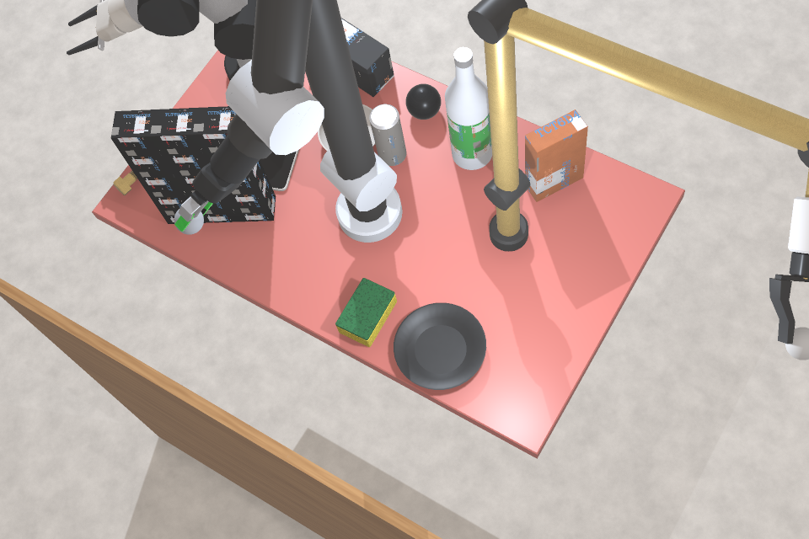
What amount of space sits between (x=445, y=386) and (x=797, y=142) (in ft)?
2.30

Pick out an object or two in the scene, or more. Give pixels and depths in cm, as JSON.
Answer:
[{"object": "plate", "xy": [440, 346], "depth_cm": 181.3}, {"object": "can", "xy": [388, 134], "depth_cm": 187.6}]

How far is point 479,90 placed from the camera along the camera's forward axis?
5.810 ft

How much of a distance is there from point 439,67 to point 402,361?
150.6 centimetres

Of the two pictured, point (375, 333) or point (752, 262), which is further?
point (752, 262)

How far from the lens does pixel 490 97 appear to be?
1.49 meters

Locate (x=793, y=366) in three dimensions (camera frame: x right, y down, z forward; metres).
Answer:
(0.956, 0.239, 2.611)

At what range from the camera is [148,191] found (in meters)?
1.86

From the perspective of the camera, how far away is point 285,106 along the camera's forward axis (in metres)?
1.35

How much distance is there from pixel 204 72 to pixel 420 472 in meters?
1.10

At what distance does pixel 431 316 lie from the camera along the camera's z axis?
1.83m

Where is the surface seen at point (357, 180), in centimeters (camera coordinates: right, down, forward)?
(-7.7, -14.7, 175.4)

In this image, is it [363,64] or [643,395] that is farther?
[643,395]

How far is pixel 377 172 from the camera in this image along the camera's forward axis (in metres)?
1.75

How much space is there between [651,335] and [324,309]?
1121 mm

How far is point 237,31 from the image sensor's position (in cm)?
191.0

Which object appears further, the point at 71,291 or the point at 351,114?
the point at 71,291

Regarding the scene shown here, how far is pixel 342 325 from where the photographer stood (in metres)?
1.81
